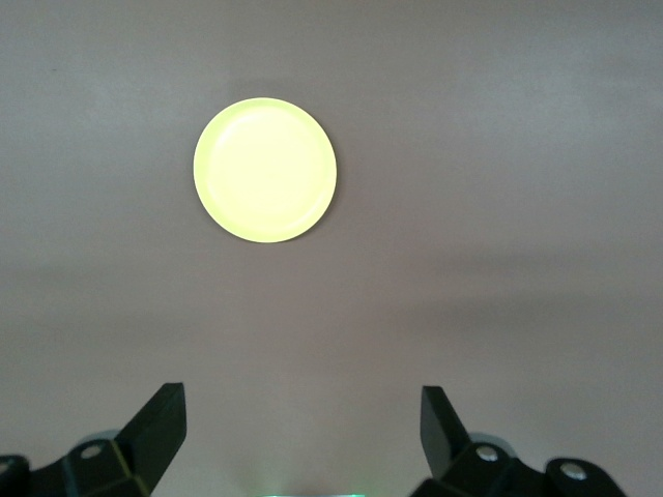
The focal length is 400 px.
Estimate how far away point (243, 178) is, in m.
0.536
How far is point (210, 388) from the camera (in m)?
0.604
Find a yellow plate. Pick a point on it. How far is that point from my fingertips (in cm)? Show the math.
Where the fingertips would meet: pixel (307, 396), depth ≈ 16.4 cm
Yellow plate: pixel (263, 159), depth ≈ 53.1 cm
Forward = object depth - fingertip depth = 53.1 - 16.4 = 36.7 cm
Right of the fingertips ≈ -8.2 cm
Down from the fingertips ≈ -17.9 cm
Total distance = √(forward² + right² + down²) = √(36.7² + (-8.2)² + (-17.9)²) = 41.6 cm
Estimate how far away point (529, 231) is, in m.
0.563
